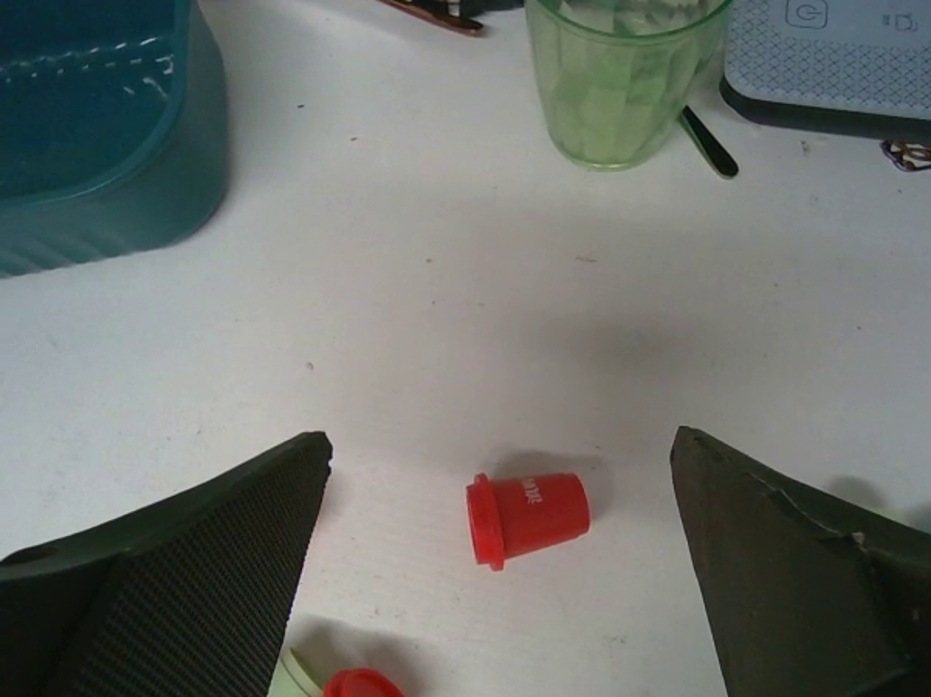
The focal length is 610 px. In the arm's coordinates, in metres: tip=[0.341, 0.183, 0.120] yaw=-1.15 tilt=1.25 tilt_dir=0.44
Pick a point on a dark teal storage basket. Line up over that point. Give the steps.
Dark teal storage basket: at (112, 84)
Where the gripper would land: (503, 502)
Gap right in the image: about -0.215 m
Gap up in the image: about 0.233 m
Image right, in the arm's axes = (cos(yaw), sin(yaw)) = (cos(-1.15), sin(-1.15)) = (0.408, -0.913)
Image up, in the arm's axes = (-sin(yaw), cos(yaw)) = (0.913, 0.408)
Move = gap right * image right + gap up * image up = -0.215 * (0.408, -0.913) + 0.233 * (0.913, 0.408) = (0.125, 0.291) m
Goal = tip + move = (0.341, 0.183) + (0.125, 0.291) = (0.466, 0.474) m
Distance to move = sqrt(0.125^2 + 0.291^2) = 0.317 m
Lined up to begin with (within 0.02 m)? 0.317 >= 0.02, so no
